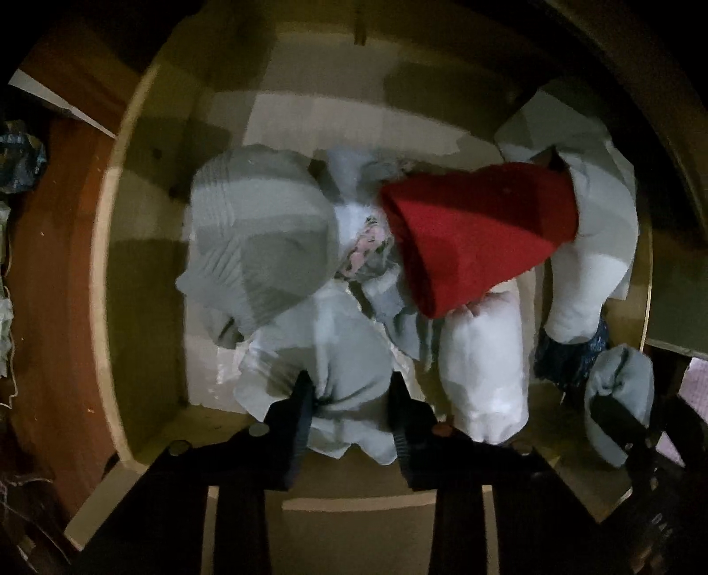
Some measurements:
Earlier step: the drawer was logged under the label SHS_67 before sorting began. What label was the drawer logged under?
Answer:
SHS_67
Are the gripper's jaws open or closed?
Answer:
Open
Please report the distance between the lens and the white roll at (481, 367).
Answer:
Roughly 12.5 centimeters.
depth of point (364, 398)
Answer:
Roughly 11.2 centimeters.
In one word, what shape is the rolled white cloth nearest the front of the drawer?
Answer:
Cylindrical
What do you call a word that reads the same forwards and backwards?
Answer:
A palindrome
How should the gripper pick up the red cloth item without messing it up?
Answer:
Grip it gently around the middle and lift it slowly so that it stays rolled.
